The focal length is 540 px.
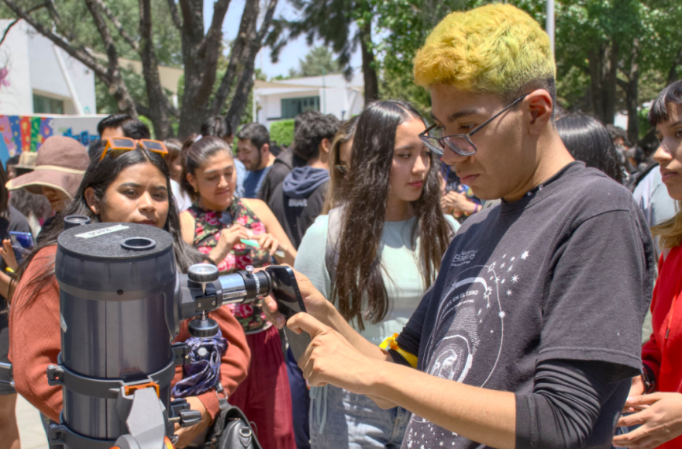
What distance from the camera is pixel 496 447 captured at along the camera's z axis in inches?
42.3

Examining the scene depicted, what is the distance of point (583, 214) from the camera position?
1.09m

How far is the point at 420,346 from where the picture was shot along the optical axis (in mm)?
1540

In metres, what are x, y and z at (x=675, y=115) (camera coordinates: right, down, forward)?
(1.28, -0.42, 2.07)

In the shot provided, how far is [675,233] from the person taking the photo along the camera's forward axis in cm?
205

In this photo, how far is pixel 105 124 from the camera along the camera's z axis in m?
4.59

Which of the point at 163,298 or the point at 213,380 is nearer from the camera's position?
the point at 163,298

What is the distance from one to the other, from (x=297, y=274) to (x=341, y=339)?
40cm

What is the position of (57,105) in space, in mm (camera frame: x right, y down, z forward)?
(-11785, -4965, 22406)

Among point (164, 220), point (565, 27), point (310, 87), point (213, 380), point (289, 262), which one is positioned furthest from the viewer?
point (310, 87)

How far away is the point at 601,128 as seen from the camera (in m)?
2.70

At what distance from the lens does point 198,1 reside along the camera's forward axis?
10094mm

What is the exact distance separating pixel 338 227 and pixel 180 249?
688mm

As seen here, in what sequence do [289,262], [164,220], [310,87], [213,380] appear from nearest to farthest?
[213,380] → [164,220] → [289,262] → [310,87]

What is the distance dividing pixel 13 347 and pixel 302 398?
5.72 feet

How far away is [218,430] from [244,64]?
9.85 metres

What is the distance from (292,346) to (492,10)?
3.13 ft

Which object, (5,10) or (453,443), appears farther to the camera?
(5,10)

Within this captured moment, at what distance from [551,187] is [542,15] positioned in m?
13.1

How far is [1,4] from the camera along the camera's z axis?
47.6ft

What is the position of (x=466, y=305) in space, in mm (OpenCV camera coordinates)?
(295, 190, 1269)

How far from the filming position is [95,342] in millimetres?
1014

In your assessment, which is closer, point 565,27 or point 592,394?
point 592,394
